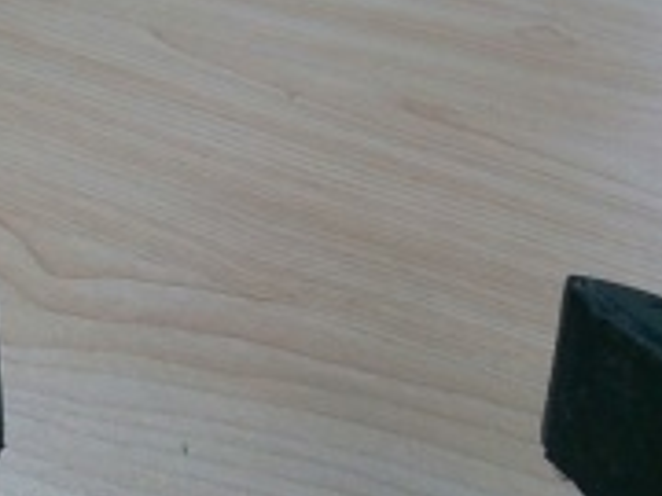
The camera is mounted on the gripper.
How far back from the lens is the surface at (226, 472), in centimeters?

17.9

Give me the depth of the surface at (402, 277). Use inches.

8.7

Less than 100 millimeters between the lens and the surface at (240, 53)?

No.

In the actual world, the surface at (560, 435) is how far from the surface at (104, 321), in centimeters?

12.9

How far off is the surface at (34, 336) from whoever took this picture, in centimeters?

19.4

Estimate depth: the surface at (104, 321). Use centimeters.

20.0

